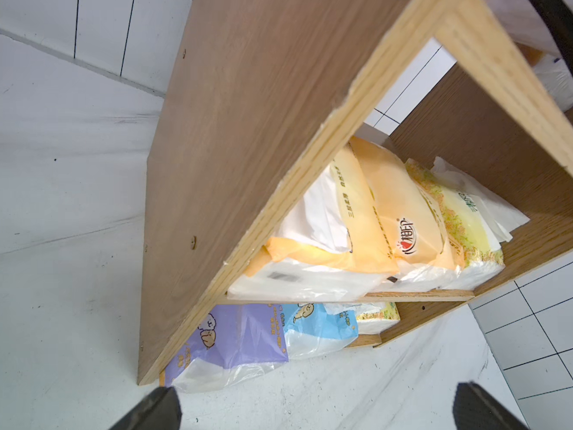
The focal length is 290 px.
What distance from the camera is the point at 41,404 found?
221 mm

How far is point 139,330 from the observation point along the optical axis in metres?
0.283

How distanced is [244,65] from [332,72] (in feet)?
0.257

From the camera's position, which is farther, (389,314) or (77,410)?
(389,314)

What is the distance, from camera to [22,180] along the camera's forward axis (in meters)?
0.304

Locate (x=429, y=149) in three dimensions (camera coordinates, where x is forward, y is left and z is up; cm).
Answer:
(38.9, -19.5, 8.2)

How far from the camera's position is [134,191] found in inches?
14.33

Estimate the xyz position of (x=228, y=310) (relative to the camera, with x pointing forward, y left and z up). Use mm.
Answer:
(260, 50, -80)

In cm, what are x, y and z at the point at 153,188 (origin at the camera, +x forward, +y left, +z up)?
(33.1, 14.5, 2.6)

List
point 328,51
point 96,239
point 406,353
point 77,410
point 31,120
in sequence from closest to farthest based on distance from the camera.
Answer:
1. point 328,51
2. point 77,410
3. point 96,239
4. point 31,120
5. point 406,353

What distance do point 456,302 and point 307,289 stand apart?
256 millimetres

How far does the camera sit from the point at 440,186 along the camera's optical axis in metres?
0.286

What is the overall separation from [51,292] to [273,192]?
26.4cm

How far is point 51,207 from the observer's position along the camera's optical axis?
0.997 ft

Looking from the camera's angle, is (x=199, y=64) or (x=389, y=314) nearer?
(x=199, y=64)

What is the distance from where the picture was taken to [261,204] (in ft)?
0.376

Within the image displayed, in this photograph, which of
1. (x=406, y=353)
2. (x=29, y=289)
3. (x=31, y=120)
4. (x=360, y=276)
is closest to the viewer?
(x=360, y=276)

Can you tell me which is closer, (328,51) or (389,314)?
(328,51)

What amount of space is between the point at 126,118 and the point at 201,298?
358 millimetres

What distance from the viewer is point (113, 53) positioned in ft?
1.485

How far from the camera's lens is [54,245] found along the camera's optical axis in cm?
28.6

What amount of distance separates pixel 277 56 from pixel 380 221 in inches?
4.64

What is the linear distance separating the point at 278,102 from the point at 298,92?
0.014 metres
